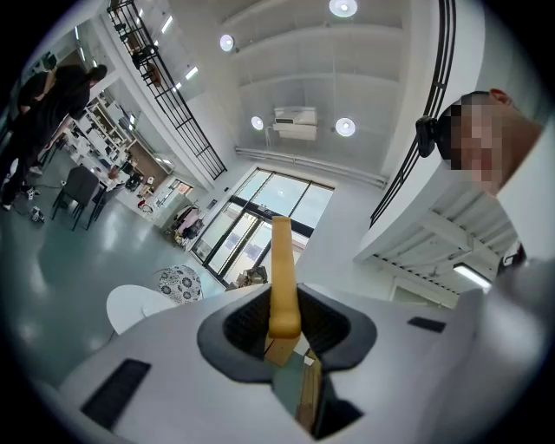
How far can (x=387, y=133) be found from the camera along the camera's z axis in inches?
108.38

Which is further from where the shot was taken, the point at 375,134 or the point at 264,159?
the point at 264,159

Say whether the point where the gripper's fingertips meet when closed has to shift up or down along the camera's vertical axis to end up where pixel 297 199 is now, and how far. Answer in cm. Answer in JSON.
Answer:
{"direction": "up", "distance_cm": 80.7}

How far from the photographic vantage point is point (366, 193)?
3.494 metres

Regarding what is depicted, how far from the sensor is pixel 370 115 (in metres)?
2.676

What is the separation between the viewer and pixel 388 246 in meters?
2.012

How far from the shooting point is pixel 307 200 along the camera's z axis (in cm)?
420.6

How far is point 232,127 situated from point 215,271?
5840 mm

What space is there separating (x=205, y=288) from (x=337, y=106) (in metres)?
6.794

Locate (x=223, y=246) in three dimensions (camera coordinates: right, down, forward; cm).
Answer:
(-184.6, 83.2, 404.3)

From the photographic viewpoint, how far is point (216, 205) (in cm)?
462.3

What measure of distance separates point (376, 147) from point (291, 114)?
2843 mm

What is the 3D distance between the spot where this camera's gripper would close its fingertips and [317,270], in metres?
3.083

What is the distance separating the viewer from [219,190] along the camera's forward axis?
501.0cm

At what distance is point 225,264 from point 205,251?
1003 millimetres

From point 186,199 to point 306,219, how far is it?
15.772 ft

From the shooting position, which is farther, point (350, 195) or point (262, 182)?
point (262, 182)

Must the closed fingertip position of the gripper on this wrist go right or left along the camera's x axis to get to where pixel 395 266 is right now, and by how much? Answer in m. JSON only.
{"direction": "right", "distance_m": 2.611}

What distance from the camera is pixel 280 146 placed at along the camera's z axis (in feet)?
17.483

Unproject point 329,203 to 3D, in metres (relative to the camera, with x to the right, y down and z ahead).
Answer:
(1.459, -0.524, 3.654)

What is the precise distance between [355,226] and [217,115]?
247.88 inches

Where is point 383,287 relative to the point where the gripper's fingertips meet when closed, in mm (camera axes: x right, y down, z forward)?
(2298, 1419, 2163)

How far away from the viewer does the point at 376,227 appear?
187.7 centimetres

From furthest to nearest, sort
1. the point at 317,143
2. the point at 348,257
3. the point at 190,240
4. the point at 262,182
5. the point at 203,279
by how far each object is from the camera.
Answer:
the point at 262,182
the point at 317,143
the point at 190,240
the point at 203,279
the point at 348,257

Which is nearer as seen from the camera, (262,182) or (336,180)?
(336,180)

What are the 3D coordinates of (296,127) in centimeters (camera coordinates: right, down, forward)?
(53.2, -307.9, 371.3)

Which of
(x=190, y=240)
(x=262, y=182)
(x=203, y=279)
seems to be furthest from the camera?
(x=262, y=182)
